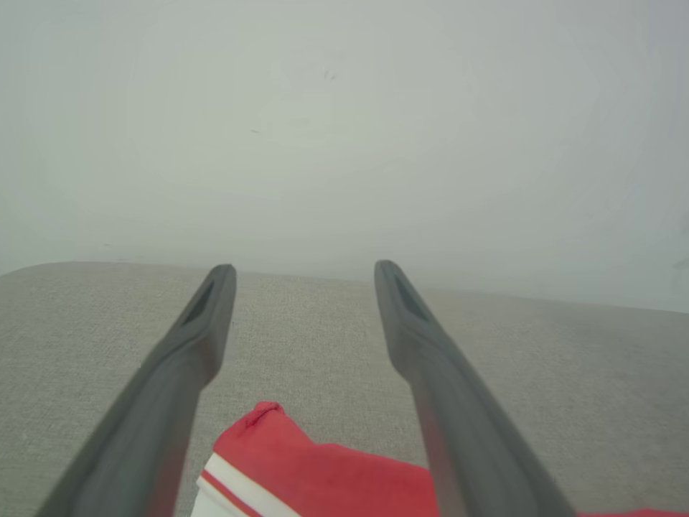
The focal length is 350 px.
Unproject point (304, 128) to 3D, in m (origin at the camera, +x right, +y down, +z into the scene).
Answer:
(-0.064, -0.209, 0.553)

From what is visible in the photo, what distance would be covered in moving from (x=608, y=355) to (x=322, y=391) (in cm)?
32.8

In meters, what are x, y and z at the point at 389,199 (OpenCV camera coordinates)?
(0.077, -0.104, 0.615)

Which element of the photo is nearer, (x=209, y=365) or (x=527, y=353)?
(x=209, y=365)

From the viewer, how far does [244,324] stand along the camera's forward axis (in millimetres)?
363

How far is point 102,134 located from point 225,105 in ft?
0.694

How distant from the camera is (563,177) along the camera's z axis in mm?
620

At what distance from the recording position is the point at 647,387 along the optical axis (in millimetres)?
361

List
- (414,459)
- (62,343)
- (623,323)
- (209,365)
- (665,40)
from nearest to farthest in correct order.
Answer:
(209,365)
(414,459)
(62,343)
(623,323)
(665,40)

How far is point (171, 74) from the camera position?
50.5 cm

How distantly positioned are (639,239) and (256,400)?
76.2 centimetres

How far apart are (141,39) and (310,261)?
43.9 cm

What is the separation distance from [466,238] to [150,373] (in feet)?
2.135

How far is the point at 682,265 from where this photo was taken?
2.352 ft

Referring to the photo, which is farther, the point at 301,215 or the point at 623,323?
the point at 301,215

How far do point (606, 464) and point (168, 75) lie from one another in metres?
0.678

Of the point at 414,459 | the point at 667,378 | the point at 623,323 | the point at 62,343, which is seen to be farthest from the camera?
the point at 623,323

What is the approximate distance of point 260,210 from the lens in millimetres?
611

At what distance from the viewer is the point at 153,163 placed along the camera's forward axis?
56.5cm

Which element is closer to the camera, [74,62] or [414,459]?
[414,459]

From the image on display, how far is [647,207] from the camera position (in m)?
0.656

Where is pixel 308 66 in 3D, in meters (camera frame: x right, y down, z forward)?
(-0.053, -0.288, 0.512)

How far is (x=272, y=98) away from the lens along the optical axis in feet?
1.737
